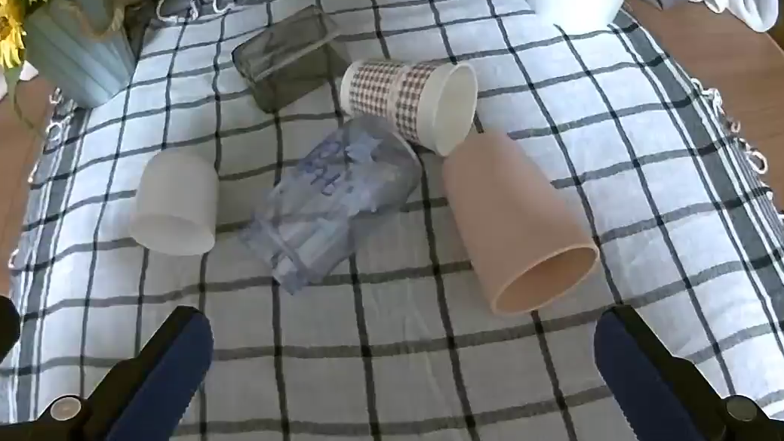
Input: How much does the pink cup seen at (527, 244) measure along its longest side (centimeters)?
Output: 12
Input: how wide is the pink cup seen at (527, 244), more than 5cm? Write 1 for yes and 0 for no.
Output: 1
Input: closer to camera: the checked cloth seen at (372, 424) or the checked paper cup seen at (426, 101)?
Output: checked cloth
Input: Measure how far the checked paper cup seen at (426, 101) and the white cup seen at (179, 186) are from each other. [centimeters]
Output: 19
